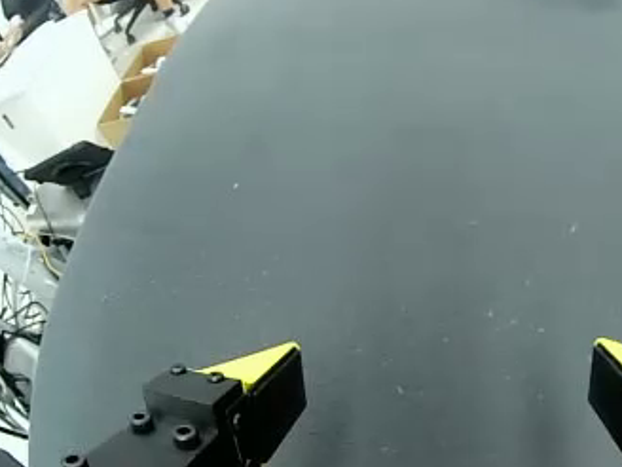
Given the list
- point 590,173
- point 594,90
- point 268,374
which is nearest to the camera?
point 268,374

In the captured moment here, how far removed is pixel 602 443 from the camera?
142 mm

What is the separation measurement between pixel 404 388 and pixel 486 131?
180mm

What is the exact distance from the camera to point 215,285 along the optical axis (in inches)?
9.71

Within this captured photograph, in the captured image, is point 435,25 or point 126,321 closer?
point 126,321

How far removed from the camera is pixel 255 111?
31.9 cm

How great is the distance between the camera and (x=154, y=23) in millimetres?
2223

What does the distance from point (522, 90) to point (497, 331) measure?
194 mm

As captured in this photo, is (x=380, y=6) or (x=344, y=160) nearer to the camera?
(x=344, y=160)

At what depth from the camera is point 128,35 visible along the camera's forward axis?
2.17m

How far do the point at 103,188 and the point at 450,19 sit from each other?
359 millimetres

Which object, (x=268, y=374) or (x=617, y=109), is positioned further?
(x=617, y=109)

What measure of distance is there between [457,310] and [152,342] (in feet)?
0.62

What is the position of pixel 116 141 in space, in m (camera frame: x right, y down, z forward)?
(-0.709, -0.290, 1.279)

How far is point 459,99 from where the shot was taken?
27.4 centimetres

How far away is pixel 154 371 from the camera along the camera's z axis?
9.01 inches

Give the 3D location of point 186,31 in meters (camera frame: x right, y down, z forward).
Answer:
(-0.171, -0.235, 0.438)

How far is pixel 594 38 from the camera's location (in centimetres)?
28.1

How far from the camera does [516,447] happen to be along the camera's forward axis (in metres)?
0.16

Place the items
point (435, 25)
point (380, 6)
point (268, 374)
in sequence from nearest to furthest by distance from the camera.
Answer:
point (268, 374) < point (435, 25) < point (380, 6)

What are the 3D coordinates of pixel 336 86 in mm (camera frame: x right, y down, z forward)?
(17, -118, 312)

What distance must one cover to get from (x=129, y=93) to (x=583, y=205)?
1.59 meters

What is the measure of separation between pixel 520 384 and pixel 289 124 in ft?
0.78
